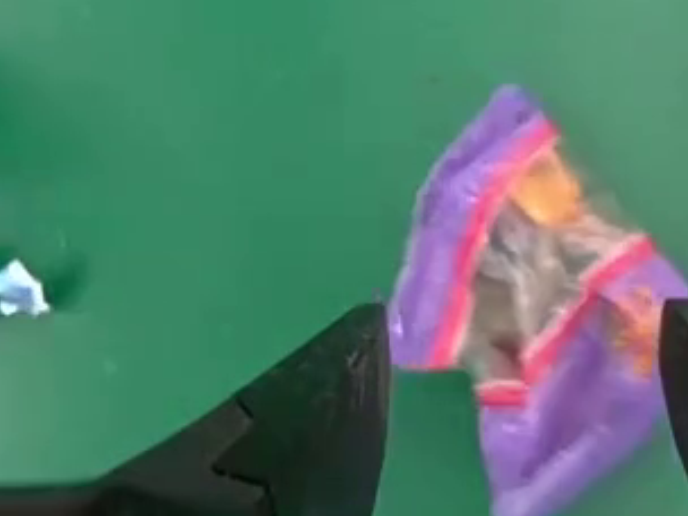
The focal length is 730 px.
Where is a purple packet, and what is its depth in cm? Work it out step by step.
Pixel: (535, 281)
Opposite edges: (420, 198), (630, 450)
Size in pixels = √((630 - 420)² + (450 - 198)²) = 328 px
True size ≈ 7.3 cm
Depth = focal length × true size / size in pixels = 730 × 7.3 / 328 = 16.2 cm
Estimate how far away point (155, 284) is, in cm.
18.7
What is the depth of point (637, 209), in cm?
17.6
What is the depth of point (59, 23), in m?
0.20
